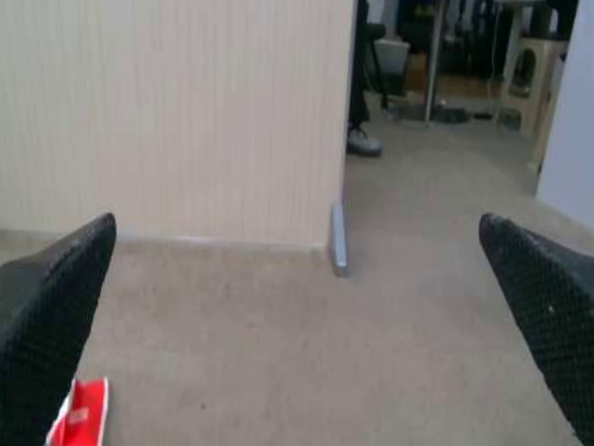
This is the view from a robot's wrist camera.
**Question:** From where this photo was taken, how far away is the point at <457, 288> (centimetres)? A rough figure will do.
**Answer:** Approximately 110 centimetres.

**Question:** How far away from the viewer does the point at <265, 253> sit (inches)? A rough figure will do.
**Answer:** The point at <265, 253> sits about 46 inches away.

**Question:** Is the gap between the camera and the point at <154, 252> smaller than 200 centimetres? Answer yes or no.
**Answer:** Yes

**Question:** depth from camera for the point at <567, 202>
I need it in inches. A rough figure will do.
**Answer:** 61 inches from the camera.

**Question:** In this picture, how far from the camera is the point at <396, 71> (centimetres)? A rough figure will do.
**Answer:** The point at <396, 71> sits about 347 centimetres away.

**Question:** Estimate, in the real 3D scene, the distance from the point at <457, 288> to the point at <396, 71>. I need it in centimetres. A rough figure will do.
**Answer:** 263 centimetres

